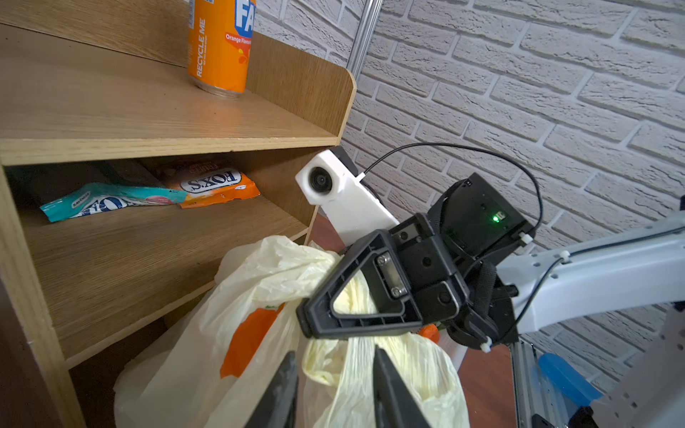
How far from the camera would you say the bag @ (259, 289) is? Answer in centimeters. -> 13 cm
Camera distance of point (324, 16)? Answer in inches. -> 22 in
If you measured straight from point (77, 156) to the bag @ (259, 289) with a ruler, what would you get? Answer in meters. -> 0.11 m
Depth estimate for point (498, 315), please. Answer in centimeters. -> 24 cm
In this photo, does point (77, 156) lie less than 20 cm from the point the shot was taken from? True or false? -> True
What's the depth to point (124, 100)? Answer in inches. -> 7 in
